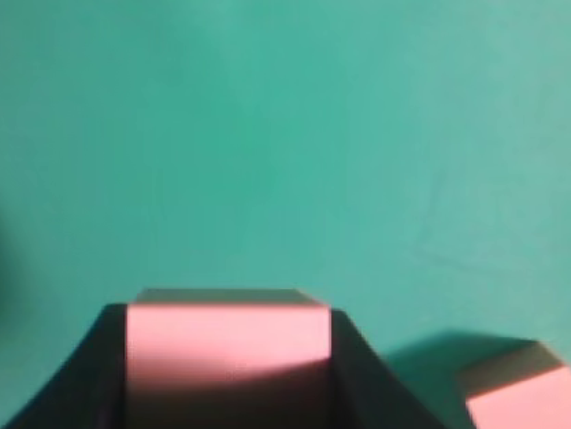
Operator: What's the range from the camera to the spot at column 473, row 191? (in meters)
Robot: It's roughly 0.233 meters from the lens.
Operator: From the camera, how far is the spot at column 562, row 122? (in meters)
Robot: Its depth is about 0.229 meters.
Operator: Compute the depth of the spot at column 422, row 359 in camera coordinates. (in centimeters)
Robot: About 23.8 centimeters.
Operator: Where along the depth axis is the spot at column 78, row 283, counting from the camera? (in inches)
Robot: Approximately 10.0 inches.
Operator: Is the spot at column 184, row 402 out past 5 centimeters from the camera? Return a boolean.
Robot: true
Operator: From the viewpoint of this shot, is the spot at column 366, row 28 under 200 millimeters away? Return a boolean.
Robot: false
